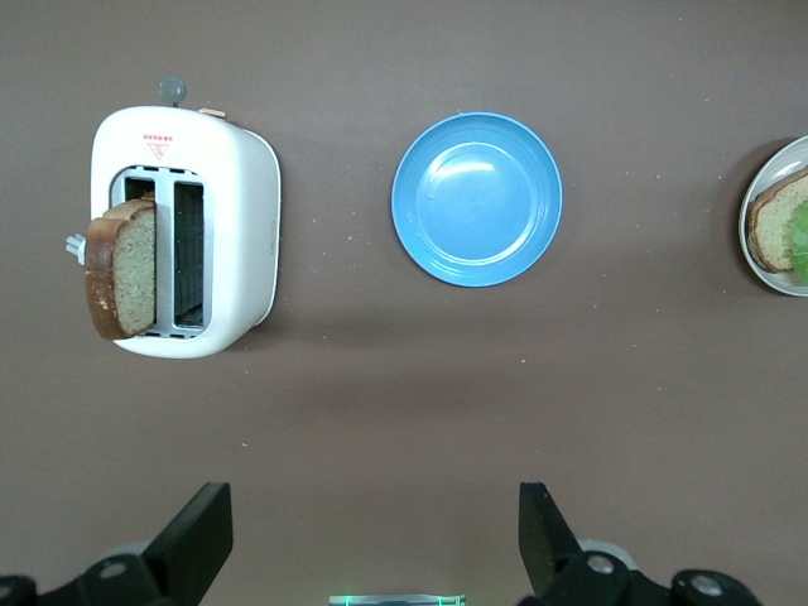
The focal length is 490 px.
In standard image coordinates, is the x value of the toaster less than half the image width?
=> yes
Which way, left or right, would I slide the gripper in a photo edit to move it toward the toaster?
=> left
